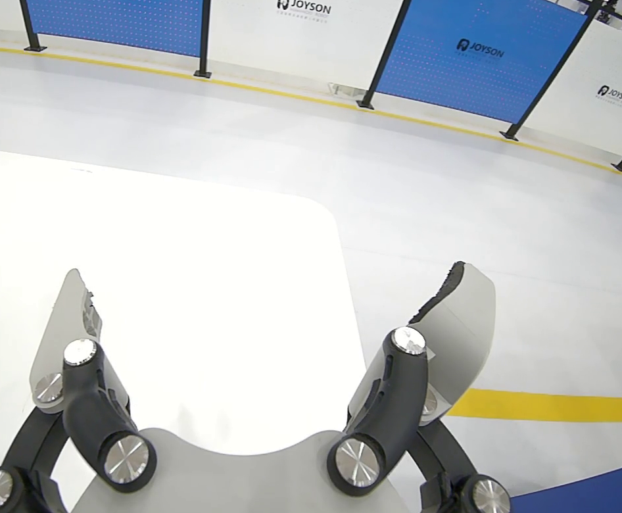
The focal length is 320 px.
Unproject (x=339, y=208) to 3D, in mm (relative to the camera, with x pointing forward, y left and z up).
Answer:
(1662, -119, 234)

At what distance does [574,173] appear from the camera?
9.673ft

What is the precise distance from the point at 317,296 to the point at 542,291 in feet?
5.795

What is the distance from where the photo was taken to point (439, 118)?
2813mm

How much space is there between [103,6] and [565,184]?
3.743 meters

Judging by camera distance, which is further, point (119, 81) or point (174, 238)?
point (119, 81)

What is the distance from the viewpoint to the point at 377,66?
7.978 feet

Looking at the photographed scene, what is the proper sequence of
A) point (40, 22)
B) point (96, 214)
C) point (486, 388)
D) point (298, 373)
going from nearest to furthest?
point (298, 373)
point (96, 214)
point (486, 388)
point (40, 22)

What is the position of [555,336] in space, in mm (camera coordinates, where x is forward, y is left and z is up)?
(1521, -1063, -353)

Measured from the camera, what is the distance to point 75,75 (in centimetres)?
186.5

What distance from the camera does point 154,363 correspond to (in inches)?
10.04

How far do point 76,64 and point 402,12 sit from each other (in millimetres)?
2369

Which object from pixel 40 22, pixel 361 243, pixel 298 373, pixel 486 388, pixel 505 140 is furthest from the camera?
pixel 505 140

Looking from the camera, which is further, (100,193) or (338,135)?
(338,135)

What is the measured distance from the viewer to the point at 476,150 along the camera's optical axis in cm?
264.8

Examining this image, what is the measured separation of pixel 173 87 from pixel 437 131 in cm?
210.4

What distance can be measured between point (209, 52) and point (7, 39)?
5.170ft

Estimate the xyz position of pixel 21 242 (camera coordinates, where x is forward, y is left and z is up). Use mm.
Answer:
(292, 315, 14)

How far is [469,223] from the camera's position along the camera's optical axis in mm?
1915

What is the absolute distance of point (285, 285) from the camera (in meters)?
0.351

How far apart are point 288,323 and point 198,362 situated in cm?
9.3

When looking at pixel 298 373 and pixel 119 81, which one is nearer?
pixel 298 373

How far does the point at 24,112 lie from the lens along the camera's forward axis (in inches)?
57.91
